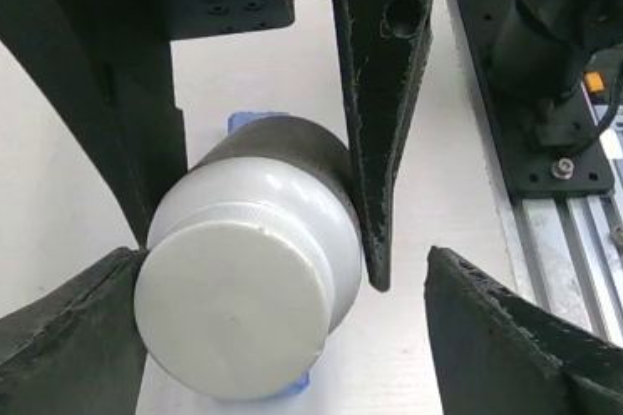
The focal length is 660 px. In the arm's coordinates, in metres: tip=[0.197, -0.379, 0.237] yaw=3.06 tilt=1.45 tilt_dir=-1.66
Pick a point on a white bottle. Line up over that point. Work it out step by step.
White bottle: pixel (248, 280)
Going straight down, the gripper lands at: (289, 265)
Offset right in the image ~ -0.009 m
Offset up in the image ~ -0.013 m
Image right, in the arm's axes = (cos(yaw), sin(yaw)) = (cos(3.06), sin(3.06)) = (-0.997, 0.082)
Image up, in the arm's axes = (-sin(yaw), cos(yaw)) = (-0.082, -0.997)
Move = offset right * image right + offset up * image up = -0.009 * (-0.997, 0.082) + (-0.013) * (-0.082, -0.997) = (0.010, 0.012) m
Goal = tip + move = (0.197, -0.379) + (0.010, 0.012) = (0.207, -0.367) m
Length of the move = sqrt(0.010**2 + 0.012**2) = 0.016 m
Already lined up (within 0.02 m)? 0.016 < 0.02, so yes
